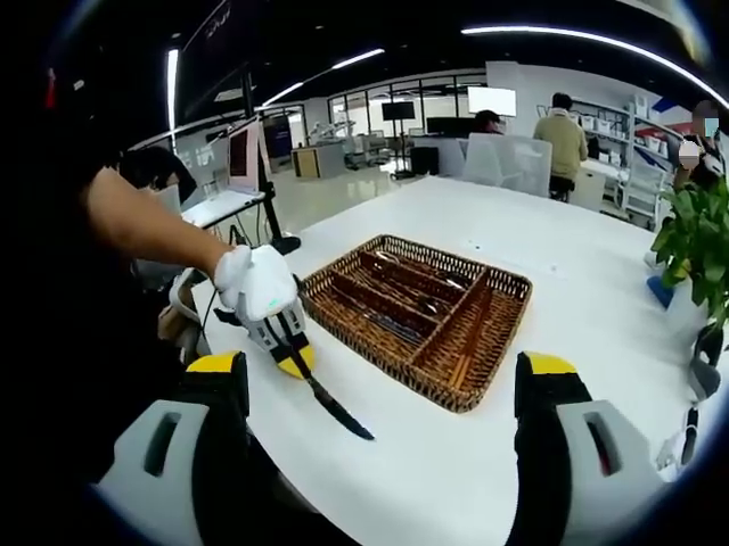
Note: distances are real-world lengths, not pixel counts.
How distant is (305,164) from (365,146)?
1413mm

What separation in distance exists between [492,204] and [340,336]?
74.7 cm

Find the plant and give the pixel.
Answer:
(695, 245)

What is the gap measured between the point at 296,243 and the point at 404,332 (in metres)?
0.434

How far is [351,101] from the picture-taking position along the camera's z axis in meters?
5.645

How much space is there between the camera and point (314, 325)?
0.399 meters

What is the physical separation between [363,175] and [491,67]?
4.065 meters

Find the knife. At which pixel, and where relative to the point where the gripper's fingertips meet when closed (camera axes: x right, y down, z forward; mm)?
(333, 412), offset (-68, 149, 130)

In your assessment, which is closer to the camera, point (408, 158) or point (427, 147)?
point (427, 147)

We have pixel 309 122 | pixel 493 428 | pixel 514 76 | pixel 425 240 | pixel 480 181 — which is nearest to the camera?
pixel 493 428

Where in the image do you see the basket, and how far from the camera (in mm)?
(455, 398), 226 mm

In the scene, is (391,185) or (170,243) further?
(391,185)

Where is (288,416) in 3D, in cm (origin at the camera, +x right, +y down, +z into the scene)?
(-11.7, 21.6, 24.9)

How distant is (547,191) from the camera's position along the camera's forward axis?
0.885m

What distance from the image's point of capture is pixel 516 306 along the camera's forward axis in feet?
1.217

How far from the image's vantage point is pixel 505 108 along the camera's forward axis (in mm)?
2329

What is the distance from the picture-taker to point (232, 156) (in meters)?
0.735

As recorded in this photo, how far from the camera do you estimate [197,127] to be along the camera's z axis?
14.138 ft

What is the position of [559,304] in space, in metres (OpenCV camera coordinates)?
(0.349, 0.097, 0.357)

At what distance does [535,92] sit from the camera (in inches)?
136.84
